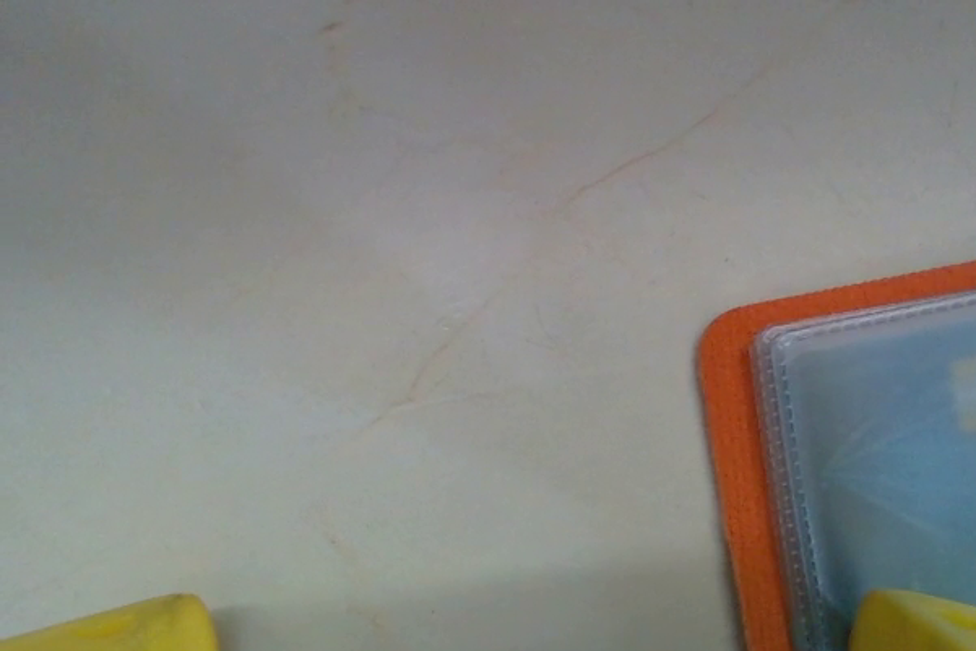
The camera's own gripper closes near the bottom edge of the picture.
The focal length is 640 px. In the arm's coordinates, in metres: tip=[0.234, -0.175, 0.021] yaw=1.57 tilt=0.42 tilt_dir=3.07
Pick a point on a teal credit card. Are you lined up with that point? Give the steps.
Teal credit card: at (900, 409)
Where the gripper would land: (529, 610)
Error right in the image ≈ 0.056 m
Error up in the image ≈ 0.031 m
Image right, in the arm's axes = (cos(yaw), sin(yaw)) = (cos(1.57), sin(1.57)) = (0.001, 1.000)
Image up, in the arm's axes = (-sin(yaw), cos(yaw)) = (-1.000, 0.001)
Move = error right * image right + error up * image up = 0.056 * (0.001, 1.000) + 0.031 * (-1.000, 0.001) = (-0.031, 0.056) m
Goal = tip + move = (0.234, -0.175) + (-0.031, 0.056) = (0.203, -0.119) m
Distance to move = sqrt((-0.031)^2 + 0.056^2) = 0.064 m
Lined up (within 0.02 m)? 0.064 >= 0.02, so no
